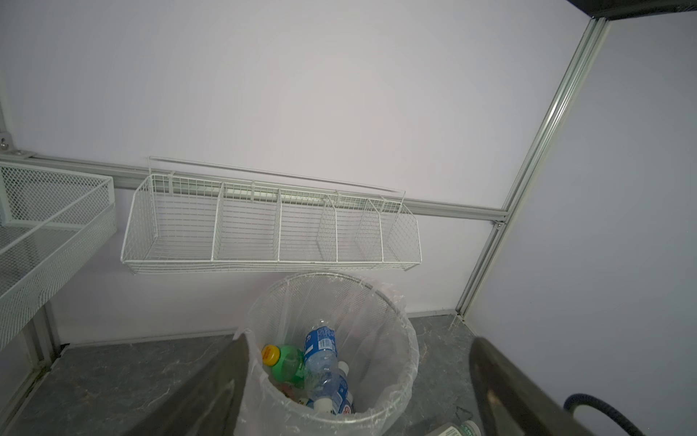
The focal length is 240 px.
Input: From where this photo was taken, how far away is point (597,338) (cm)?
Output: Roughly 61.7 centimetres from the viewpoint.
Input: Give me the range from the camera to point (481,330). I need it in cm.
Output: About 91.0 centimetres.
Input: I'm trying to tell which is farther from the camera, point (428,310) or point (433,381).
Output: The farther one is point (428,310).
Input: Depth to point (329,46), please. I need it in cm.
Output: Depth: 48.5 centimetres.
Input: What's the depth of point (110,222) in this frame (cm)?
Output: Roughly 44.1 centimetres.
